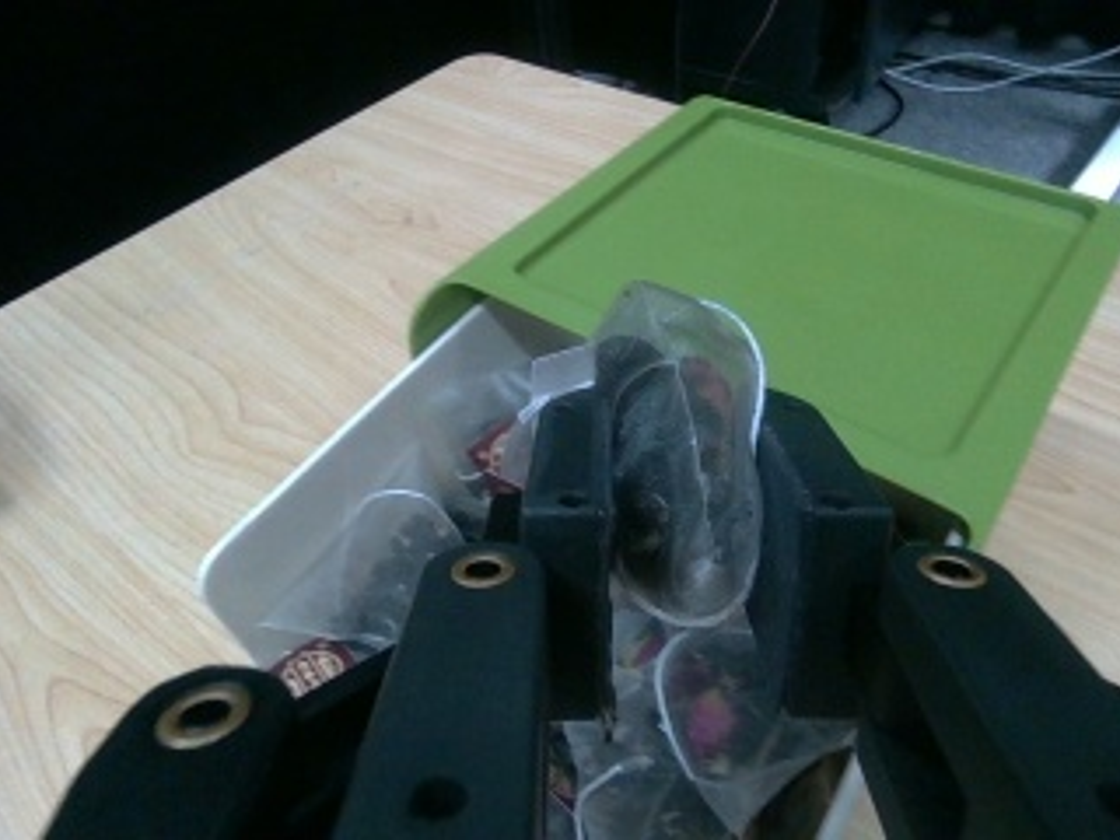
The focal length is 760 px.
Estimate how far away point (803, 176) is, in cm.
22.8
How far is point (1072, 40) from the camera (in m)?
1.783
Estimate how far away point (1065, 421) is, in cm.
31.5
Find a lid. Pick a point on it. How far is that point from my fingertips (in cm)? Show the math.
Where the fingertips would meet: at (657, 464), depth ≈ 11.2 cm
Lid: at (838, 246), depth ≈ 20.3 cm
Ahead = object depth - fingertip depth = 20.3 - 11.2 = 9.1 cm
Right of the fingertips ≈ 5.5 cm
Down from the fingertips ≈ -5.3 cm
Straight-line distance = √(ahead² + right² + down²) = √(9.1² + 5.5² + (-5.3)²) = 11.9 cm
